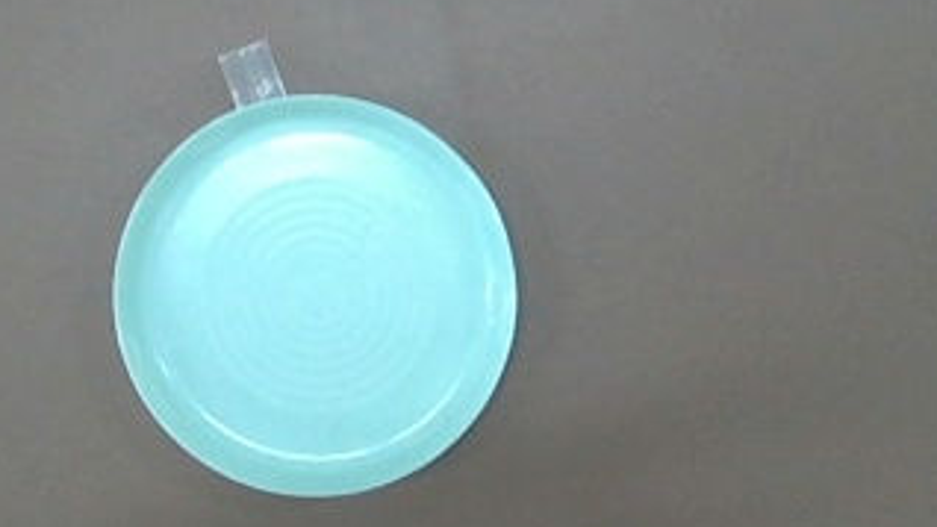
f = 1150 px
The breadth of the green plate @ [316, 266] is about 7.1 in.
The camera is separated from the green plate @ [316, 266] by 20.7 in.
